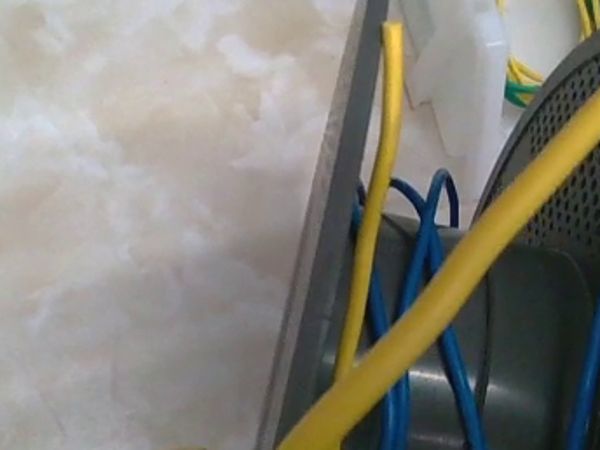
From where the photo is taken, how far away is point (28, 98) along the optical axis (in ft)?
0.940

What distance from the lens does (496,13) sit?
236mm

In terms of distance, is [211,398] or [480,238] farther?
[211,398]

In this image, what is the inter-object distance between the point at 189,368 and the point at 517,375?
15.7 cm

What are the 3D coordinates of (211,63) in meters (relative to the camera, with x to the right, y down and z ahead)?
(-0.038, -0.070, 0.302)

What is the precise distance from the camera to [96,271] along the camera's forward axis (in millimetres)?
274

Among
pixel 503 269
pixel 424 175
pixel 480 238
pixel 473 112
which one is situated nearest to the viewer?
pixel 480 238

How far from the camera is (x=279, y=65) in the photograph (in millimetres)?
306

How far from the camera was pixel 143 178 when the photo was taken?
285mm

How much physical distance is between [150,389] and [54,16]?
0.164 metres

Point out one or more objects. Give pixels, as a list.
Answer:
- yellow cable (529, 185)

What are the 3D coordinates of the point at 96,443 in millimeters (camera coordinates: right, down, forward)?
(-77, 83, 258)

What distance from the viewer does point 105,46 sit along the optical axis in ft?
0.973

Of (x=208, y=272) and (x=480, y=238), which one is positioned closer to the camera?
(x=480, y=238)

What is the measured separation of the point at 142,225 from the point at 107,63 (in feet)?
0.240

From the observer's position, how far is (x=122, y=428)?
10.27 inches

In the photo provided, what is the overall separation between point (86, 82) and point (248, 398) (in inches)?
5.82

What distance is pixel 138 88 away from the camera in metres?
0.294
